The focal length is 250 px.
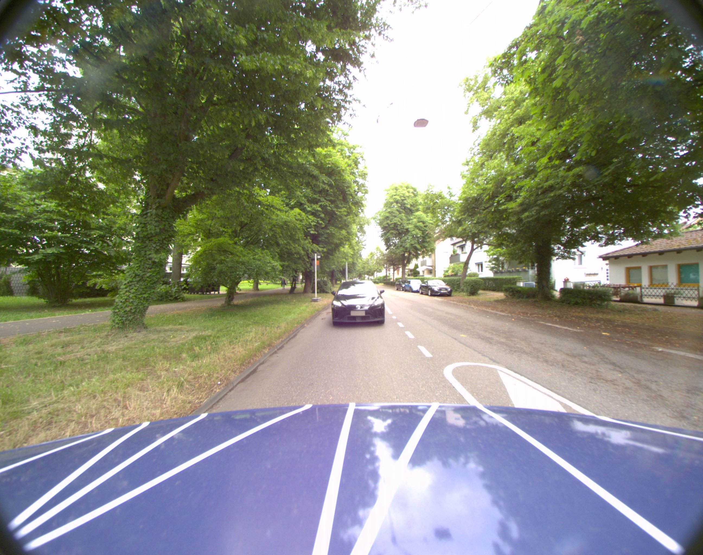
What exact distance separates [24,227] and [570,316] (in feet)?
74.1

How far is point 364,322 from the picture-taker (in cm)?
795

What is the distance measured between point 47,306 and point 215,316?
31.0 ft

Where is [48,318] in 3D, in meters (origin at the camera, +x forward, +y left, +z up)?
(8.76, 10.79, -1.34)

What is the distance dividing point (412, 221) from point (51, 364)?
3436cm

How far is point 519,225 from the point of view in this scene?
9.58 metres

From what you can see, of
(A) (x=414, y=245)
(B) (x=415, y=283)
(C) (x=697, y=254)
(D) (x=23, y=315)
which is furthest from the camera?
(A) (x=414, y=245)

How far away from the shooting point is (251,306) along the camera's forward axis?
13235mm

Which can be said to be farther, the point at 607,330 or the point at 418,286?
the point at 418,286

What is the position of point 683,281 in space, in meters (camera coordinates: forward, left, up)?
(12.80, -17.17, -0.09)

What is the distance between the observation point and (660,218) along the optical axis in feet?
32.8

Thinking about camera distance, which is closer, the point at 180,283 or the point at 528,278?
the point at 180,283

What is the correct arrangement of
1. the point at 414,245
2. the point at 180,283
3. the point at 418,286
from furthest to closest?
the point at 414,245
the point at 418,286
the point at 180,283

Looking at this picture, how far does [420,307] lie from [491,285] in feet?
46.5

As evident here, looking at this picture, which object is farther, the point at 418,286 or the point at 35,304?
the point at 418,286

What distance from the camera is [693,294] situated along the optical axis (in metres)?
10.5

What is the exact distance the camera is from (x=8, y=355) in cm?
494

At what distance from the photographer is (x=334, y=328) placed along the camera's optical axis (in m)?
8.43

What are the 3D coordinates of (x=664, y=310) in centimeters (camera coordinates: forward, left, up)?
(1086, -1372, -131)

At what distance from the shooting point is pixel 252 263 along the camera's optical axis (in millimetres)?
9921

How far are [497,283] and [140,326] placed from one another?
25.4m

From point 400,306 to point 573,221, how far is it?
910cm

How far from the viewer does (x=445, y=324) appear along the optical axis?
8.78 m
